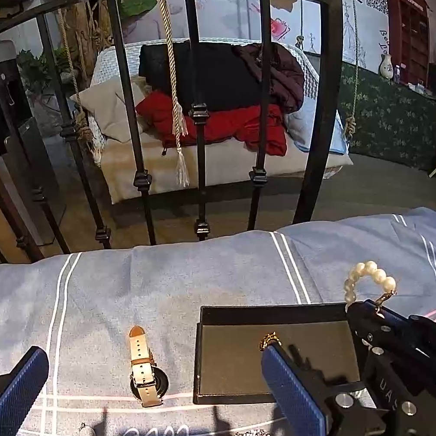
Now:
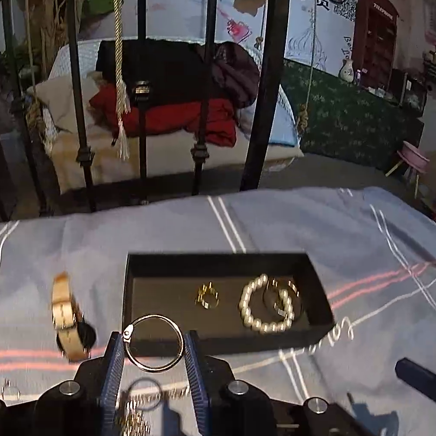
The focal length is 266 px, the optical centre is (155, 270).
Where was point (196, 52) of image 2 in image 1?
[239, 55]
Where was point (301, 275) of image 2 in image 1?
[360, 321]
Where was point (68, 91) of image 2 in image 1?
[113, 99]
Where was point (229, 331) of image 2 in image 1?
hidden
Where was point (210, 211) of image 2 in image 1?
[274, 251]
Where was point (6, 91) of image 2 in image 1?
[46, 95]
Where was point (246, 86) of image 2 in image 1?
[293, 90]
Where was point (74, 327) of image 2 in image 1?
[153, 382]
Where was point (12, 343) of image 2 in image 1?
[87, 387]
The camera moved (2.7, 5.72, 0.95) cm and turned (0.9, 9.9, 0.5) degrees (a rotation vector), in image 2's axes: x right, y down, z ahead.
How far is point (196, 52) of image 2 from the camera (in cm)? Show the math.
Match in image 1: (239, 55)
Lens distortion: too large to triangulate
Depth ≈ 90.3 cm
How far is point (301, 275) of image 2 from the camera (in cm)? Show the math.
Match in image 1: (360, 321)
Lens distortion: too large to triangulate
Depth ≈ 26.8 cm
